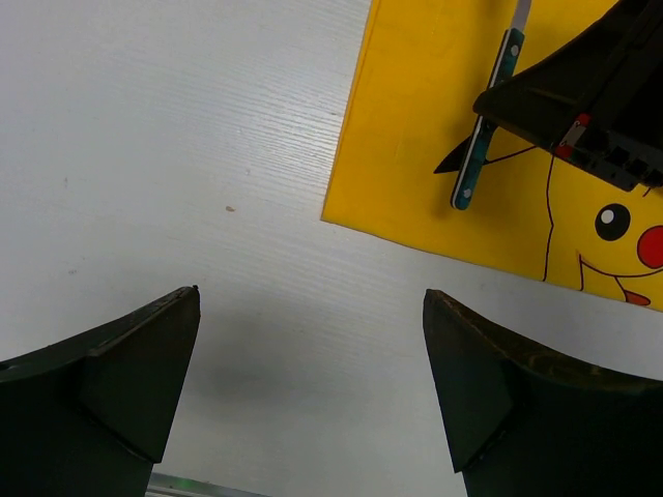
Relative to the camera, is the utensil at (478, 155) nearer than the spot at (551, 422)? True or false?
false
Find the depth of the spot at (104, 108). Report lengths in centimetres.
28.0
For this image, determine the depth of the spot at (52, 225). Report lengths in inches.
11.2
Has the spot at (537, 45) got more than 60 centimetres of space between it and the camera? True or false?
false
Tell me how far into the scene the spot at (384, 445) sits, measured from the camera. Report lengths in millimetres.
319
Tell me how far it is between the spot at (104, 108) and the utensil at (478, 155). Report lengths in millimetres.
256
